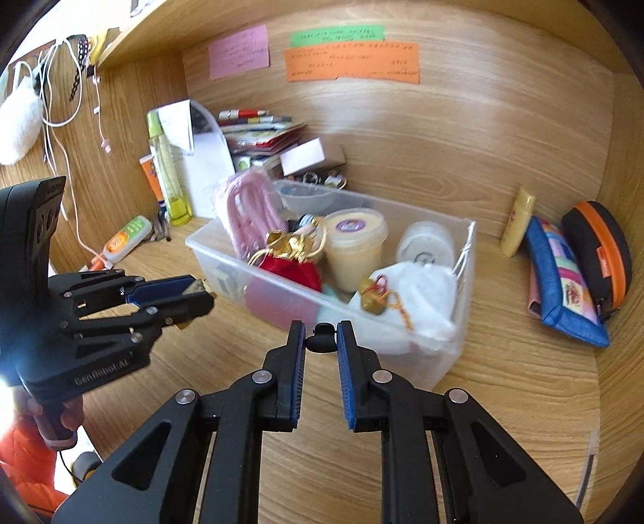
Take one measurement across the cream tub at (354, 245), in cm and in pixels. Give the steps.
Actual size ≈ 5.3 cm
Opposite edges: (324, 251), (382, 250)
Size in the image = √((382 - 324)² + (251 - 250)²) = 58 px
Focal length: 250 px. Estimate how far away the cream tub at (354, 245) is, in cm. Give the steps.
Distance from the camera = focal length × actual size / size in the image = 250 × 5.3 / 58 = 22.8 cm
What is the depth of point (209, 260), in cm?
22.1
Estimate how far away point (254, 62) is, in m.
0.31
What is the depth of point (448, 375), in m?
0.18
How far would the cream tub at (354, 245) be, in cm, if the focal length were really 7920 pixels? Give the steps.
Distance from the camera = focal length × actual size / size in the image = 7920 × 5.3 / 58 = 723.7 cm
